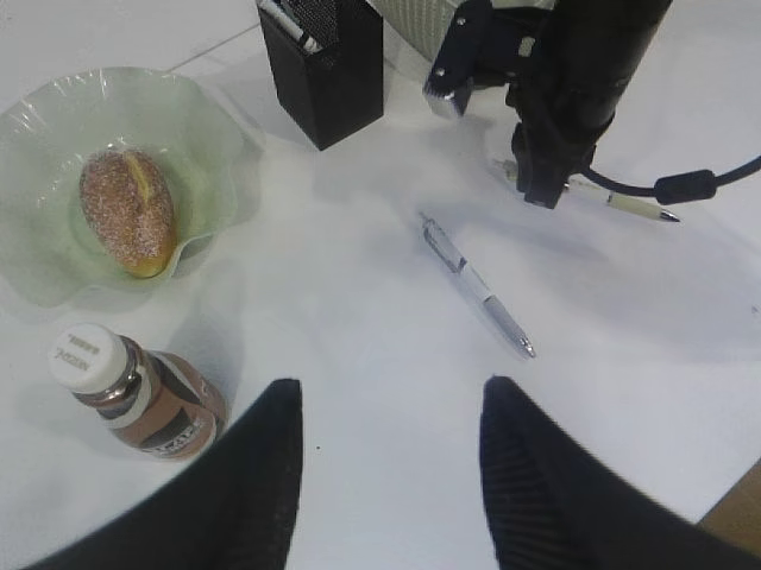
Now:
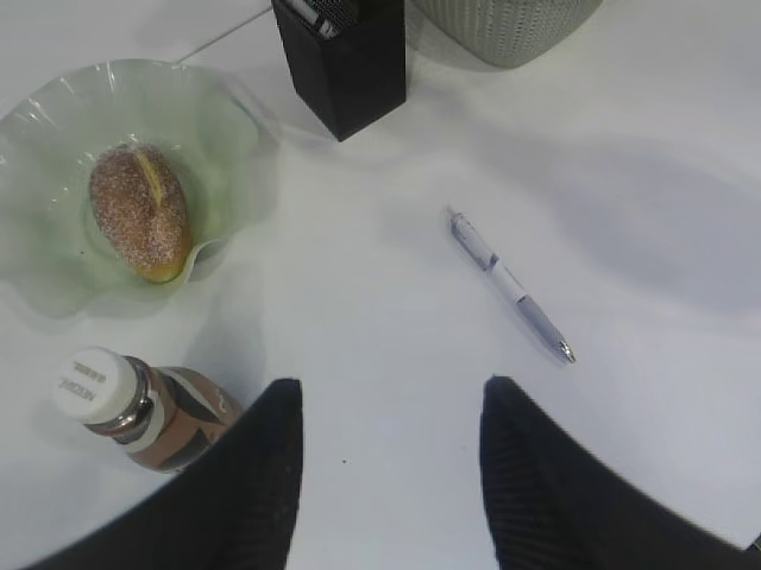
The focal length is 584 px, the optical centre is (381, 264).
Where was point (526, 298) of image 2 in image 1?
[492, 298]
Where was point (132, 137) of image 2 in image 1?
[121, 140]
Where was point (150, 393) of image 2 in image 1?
[139, 369]
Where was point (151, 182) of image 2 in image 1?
[140, 181]
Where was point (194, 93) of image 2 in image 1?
[183, 100]
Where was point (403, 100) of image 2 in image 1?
[381, 114]
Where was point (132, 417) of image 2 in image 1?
[120, 390]
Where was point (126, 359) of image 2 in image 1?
[118, 337]
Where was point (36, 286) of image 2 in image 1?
[25, 277]
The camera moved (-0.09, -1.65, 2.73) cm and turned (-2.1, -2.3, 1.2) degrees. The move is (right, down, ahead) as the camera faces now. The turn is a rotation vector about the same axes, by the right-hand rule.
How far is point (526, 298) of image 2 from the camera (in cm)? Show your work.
Match in image 1: (492, 298)
Lens distortion: small
Corrected for the turn = (492, 298) rotated by (2.1, 2.3, -1.2) degrees = (517, 274)
Disparity in y = 274 - 298 = -24 px
Pixels from centre = 274 - 264 = 10 px
Depth = (focal length × move down - pixels from centre × move ahead) / disparity = (584 × (-1.65) - 10 × 2.73) / (-24) = (-963.6 - 27.3) / (-24) = -990.9 / (-24) = 41.3 cm
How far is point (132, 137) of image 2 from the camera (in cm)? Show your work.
Match in image 1: (121, 140)
Lens distortion: small
Corrected for the turn = (121, 140) rotated by (2.1, 2.3, -1.2) degrees = (144, 125)
Disparity in x = 144 - 132 = 12 px
Pixels from centre = 144 - 381 = -237 px
Depth = (focal length × move right - pixels from centre × move ahead) / disparity = (584 × (-0.09) - (-237) × 2.73) / 12 = (-52.56 - (-647.01)) / 12 = 594.45 / 12 = 49.5 cm
